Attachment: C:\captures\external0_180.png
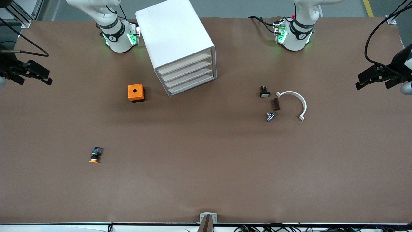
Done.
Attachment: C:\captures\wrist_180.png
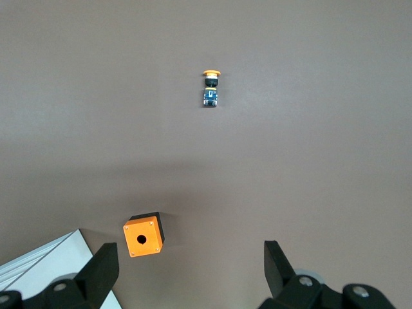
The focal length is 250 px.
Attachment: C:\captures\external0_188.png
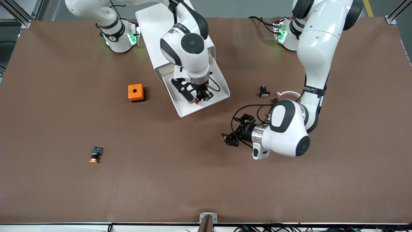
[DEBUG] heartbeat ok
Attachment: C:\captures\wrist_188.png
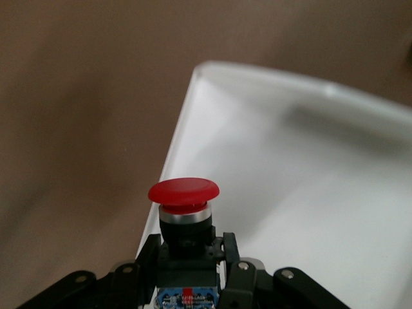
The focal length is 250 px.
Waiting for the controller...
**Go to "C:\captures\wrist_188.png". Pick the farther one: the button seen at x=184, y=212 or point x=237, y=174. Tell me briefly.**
Point x=237, y=174 sits farther back.

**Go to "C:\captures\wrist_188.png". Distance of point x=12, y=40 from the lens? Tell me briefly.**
Roughly 12.7 in.

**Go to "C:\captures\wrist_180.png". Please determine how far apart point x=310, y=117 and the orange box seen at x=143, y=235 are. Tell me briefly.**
About 19.0 in, straight-line.

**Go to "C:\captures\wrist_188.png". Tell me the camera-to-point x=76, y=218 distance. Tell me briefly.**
It's about 14.1 in away.

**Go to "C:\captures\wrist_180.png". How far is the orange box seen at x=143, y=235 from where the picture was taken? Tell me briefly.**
It's roughly 22.8 in from the lens.

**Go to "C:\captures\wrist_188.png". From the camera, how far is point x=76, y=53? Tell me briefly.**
Estimated at 12.8 in.

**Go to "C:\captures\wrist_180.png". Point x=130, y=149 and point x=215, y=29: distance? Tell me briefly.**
Best guess: 13.6 in.

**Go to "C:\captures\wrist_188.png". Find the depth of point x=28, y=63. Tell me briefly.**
Around 12.9 in.

